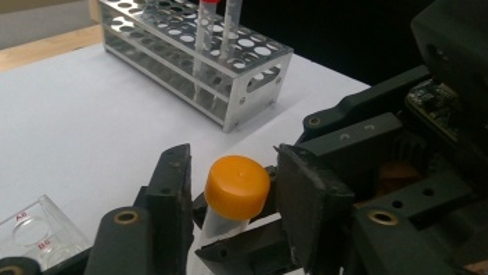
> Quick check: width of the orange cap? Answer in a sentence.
The width across the orange cap works out to 0.021 m.
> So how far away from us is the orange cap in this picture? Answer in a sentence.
As far as I can tell, the orange cap is 0.099 m from the camera.
